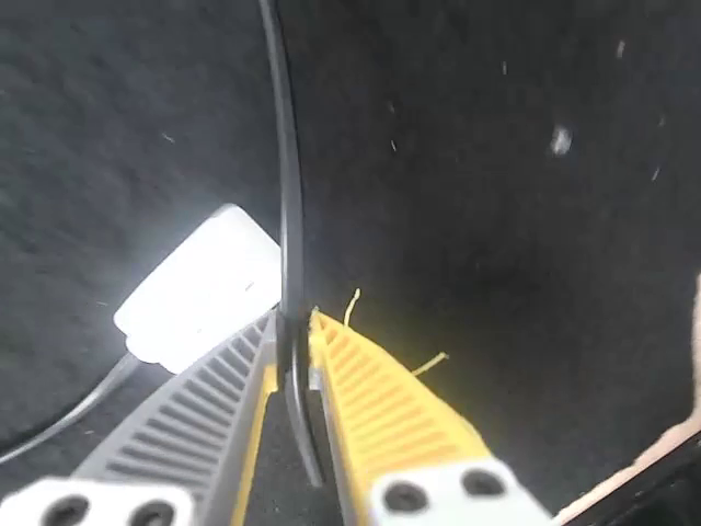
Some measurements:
| greater camera distance (point <599, 365>, point <543, 66>) | point <599, 365> |
| distance point <543, 66> to point <140, 301> | 143 mm |
| depth reading for point <313, 174> | 160 mm |
| point <496, 60> camera distance | 151 mm |
| depth reading for point <140, 301> | 155 mm |
| point <599, 365> → point <457, 201> length | 80 mm |
